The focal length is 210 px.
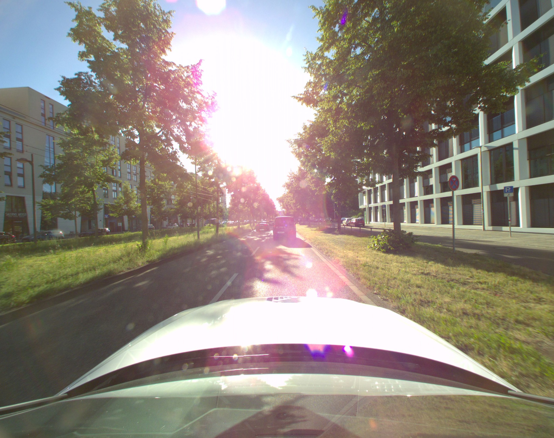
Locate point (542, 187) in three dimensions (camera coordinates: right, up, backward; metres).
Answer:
(17.57, 2.03, -13.91)

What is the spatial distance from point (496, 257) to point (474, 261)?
6.50ft

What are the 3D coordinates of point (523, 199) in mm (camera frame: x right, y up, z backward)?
(17360, 1332, -14841)

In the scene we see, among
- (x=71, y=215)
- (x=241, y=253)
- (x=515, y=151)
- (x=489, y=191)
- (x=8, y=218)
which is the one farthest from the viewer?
(x=8, y=218)

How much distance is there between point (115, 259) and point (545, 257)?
581 inches

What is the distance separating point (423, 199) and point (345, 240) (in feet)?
61.4

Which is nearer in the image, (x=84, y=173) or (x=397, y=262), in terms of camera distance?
(x=397, y=262)

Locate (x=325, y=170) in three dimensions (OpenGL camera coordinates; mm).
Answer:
(3432, 3615, -16082)

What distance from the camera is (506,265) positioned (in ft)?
18.8

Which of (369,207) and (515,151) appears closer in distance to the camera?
(515,151)

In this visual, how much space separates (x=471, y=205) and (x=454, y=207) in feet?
6.28

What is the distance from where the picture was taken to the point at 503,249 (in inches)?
359

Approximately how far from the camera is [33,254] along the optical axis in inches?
432

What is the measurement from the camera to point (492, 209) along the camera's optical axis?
683 inches

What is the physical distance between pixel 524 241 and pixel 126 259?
1880 cm

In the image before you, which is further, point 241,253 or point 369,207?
point 369,207

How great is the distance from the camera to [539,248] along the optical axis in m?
9.23

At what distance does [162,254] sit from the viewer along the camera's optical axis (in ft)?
27.2

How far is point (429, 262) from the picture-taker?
6385 mm

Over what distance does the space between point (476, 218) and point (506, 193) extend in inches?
252

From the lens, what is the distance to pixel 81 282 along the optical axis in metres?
4.75

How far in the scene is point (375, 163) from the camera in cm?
988

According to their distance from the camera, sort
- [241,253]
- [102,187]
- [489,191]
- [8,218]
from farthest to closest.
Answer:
1. [8,218]
2. [102,187]
3. [489,191]
4. [241,253]
